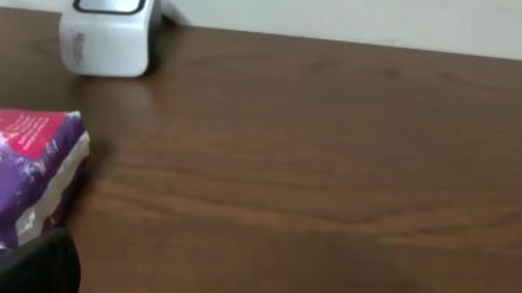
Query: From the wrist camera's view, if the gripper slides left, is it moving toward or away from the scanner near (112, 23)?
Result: toward
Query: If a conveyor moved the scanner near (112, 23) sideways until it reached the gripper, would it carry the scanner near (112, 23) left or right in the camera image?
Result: right
